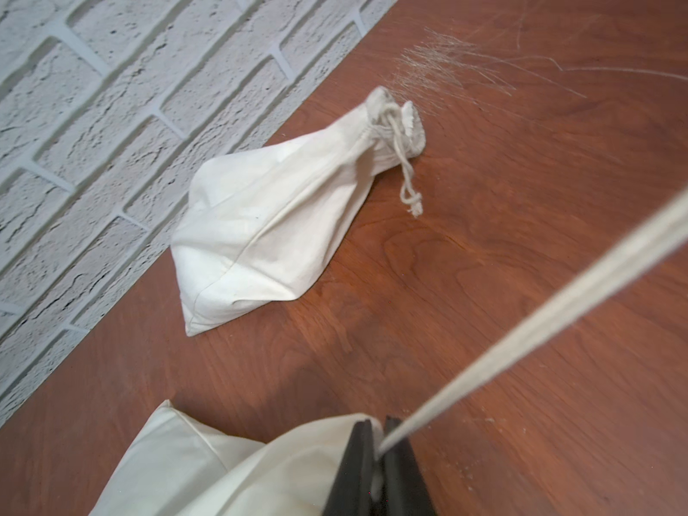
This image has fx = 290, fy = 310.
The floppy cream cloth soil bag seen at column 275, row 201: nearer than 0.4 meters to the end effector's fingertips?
yes
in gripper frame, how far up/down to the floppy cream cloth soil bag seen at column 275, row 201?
up 0.028 meters
